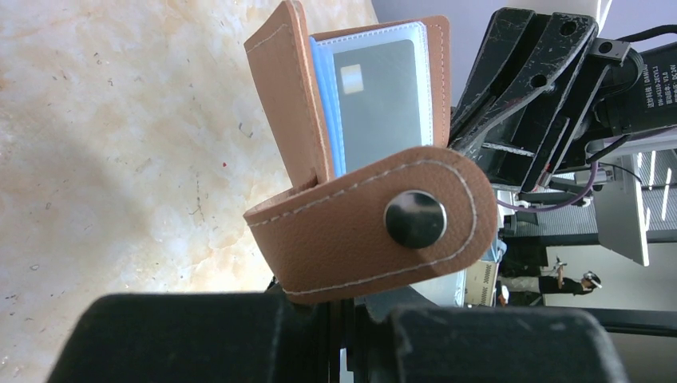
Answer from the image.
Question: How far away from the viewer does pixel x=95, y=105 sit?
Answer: about 187 mm

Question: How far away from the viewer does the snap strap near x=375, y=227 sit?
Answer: about 64 mm

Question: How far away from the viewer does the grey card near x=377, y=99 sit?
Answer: about 135 mm

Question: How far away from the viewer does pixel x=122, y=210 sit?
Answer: about 193 mm

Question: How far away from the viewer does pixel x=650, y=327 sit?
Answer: about 3322 mm

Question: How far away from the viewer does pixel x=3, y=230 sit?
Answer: about 150 mm

